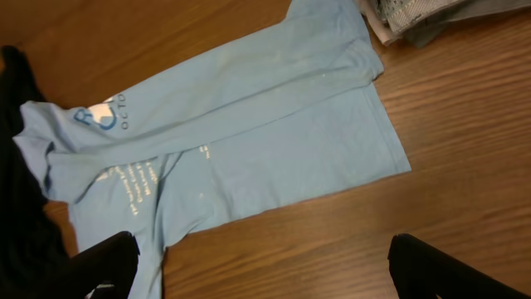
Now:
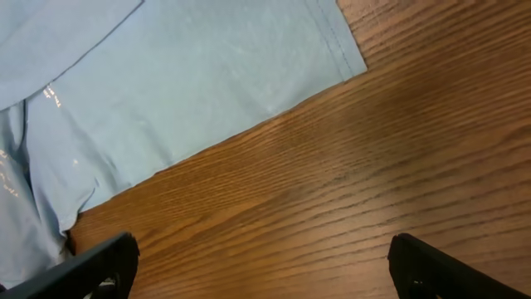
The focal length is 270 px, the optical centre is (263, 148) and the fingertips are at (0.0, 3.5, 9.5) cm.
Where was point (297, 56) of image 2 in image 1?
[374, 157]
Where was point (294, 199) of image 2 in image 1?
[358, 240]
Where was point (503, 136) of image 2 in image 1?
[482, 215]
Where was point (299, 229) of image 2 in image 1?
[359, 263]
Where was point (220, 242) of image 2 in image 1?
[296, 268]
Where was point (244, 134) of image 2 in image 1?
[334, 193]
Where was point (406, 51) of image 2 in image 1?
[432, 164]
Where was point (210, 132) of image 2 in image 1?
[311, 190]
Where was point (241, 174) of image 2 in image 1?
[326, 219]
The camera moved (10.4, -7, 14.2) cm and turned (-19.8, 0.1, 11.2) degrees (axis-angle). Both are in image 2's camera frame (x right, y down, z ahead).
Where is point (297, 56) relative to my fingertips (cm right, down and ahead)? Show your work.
In image 1: (374, 157)
Lens distortion: small
Without the rotation = (374, 157) rotated by (19.8, -0.1, -11.2) degrees = (371, 38)
Parallax in x = 371 - 297 = 74 px
Pixels from centre = 371 - 263 = 108 px
Depth = (focal length · move right - pixels from centre · move ahead) / parallax = (270 · 10.4 - 108 · 14.2) / 74 = (2808 - 1533.6) / 74 = 1274.4 / 74 = 17.2 cm
Right of the camera = (x - centre x) · depth / focal length = (297 - 263) · 17.2 / 270 = 2.2 cm
Down from the camera = (y - centre y) · depth / focal length = (56 - 148) · 17.2 / 270 = -5.9 cm
From the fingertips = (right, down, depth) - fingertips = (2.2, -5.9, 17.2) - (0.0, 3.5, 9.5) = (2.2, -9.4, 7.7) cm
Between the fingers? no
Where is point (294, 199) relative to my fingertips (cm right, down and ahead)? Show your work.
In image 1: (358, 240)
Lens distortion: small
Without the rotation = (358, 240) rotated by (19.8, -0.1, -11.2) degrees = (360, 125)
Parallax in y = 125 - 199 = -74 px
Pixels from centre = 125 - 148 = -23 px
Depth = (focal length · move down - pixels from centre · move ahead) / parallax = (270 · (-7) - (-23) · 14.2) / (-74) = (-1890 - (-326.6)) / (-74) = -1563.4 / (-74) = 21.1 cm
Right of the camera = (x - centre x) · depth / focal length = (294 - 263) · 21.1 / 270 = 2.4 cm
Down from the camera = (y - centre y) · depth / focal length = (199 - 148) · 21.1 / 270 = 4.0 cm
From the fingertips = (right, down, depth) - fingertips = (2.4, 4.0, 21.1) - (0.0, 3.5, 9.5) = (2.4, 0.5, 11.6) cm
Between the fingers? no
